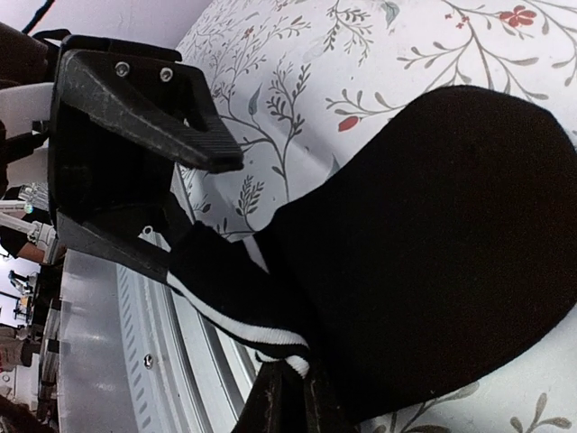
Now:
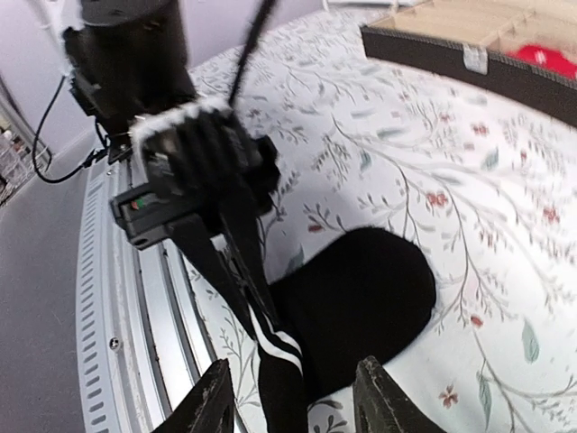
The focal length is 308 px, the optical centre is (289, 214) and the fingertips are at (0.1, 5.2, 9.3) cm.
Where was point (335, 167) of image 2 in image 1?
[353, 35]
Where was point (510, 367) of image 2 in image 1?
out of view
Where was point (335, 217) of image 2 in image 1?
[374, 96]
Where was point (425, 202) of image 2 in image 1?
[501, 27]
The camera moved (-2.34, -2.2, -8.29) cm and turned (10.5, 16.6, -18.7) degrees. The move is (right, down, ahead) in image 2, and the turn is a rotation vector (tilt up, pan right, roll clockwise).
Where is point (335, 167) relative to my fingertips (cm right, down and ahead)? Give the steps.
In image 1: (353, 35)
Lens distortion: too large to triangulate
Depth by eye ≈ 25.5 cm
Right of the camera = (x - centre x) · depth / focal length = (335 - 289) · 25.5 / 308 = 3.8 cm
Down from the camera = (y - centre y) · depth / focal length = (167 - 214) · 25.5 / 308 = -3.9 cm
From the fingertips = (right, down, depth) - fingertips = (3.8, -3.9, 25.5) - (0.1, 5.2, 9.3) = (3.7, -9.1, 16.2) cm
Would closing now pinch that exact spot? no
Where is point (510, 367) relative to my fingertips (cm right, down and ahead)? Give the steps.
In image 1: out of view, so can't triangulate
Depth by eye ≈ 11.9 cm
Right of the camera ≈ 11.7 cm
Down from the camera ≈ 8.1 cm
From the fingertips = (right, down, depth) - fingertips = (11.7, 8.1, 11.9) - (0.1, 5.2, 9.3) = (11.6, 2.9, 2.6) cm
Would closing now pinch that exact spot? no
